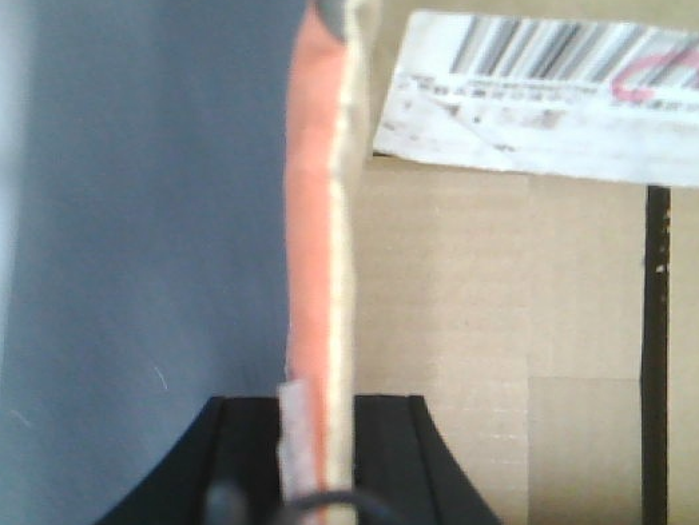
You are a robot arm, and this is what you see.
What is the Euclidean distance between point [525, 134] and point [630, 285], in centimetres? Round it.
Between point [525, 134] and point [630, 285], the distance is 10 centimetres.

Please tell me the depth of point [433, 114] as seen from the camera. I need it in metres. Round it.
From the lens, point [433, 114] is about 0.18 metres away.

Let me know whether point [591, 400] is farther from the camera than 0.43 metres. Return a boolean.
false

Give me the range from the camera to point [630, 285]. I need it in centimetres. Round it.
Looking through the camera, point [630, 285] is about 26 centimetres away.

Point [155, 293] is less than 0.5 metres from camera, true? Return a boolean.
true

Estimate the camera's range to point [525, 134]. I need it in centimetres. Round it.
Measured from the camera, point [525, 134] is 19 centimetres away.

